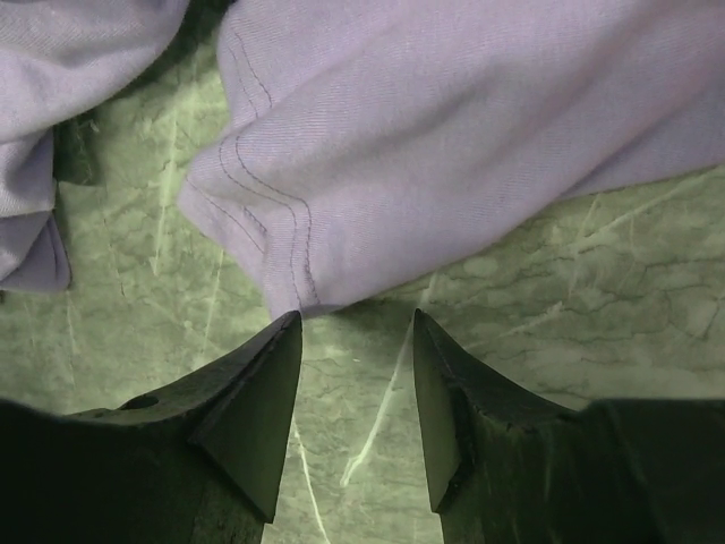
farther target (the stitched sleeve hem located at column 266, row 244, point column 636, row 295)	The stitched sleeve hem located at column 266, row 244
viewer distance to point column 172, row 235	173 mm
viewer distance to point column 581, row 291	130 mm
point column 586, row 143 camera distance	96 mm
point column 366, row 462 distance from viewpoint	180 mm
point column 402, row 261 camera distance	130 mm
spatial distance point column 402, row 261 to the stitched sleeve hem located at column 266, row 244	51 mm
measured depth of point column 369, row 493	186 mm
